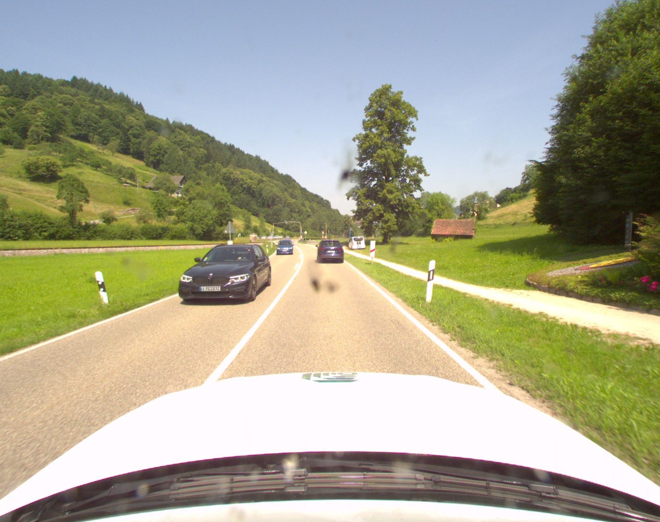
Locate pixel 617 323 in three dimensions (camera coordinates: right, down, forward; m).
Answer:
(4.84, 1.03, 5.96)

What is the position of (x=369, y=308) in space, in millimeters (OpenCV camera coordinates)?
(902, 1046, 7945)

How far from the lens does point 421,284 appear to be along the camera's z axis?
1207 cm

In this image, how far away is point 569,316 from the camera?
6783 millimetres

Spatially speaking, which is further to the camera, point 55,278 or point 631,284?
point 55,278

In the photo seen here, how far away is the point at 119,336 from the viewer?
5809 mm

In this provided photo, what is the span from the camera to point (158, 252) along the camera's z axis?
4483 cm

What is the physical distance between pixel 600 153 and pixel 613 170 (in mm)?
1108

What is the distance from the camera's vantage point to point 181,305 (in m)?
8.60

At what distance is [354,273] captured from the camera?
1639cm

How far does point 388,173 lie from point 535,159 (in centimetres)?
4028

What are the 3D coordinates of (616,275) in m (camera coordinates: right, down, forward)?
(7.04, 0.34, 8.64)

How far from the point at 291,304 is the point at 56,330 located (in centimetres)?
462

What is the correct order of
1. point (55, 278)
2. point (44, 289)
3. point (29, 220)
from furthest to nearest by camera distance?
1. point (29, 220)
2. point (55, 278)
3. point (44, 289)

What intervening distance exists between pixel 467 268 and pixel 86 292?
1809 cm

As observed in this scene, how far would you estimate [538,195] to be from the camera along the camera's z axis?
26.9m

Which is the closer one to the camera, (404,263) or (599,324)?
(599,324)

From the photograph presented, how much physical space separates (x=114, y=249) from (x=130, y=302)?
45.7 meters

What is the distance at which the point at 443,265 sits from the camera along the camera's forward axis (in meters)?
20.5

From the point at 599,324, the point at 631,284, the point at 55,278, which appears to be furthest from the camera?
the point at 55,278

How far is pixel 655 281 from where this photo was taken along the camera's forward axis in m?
7.47

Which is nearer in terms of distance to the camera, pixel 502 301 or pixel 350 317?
pixel 350 317

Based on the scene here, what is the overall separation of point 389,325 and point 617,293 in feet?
19.1
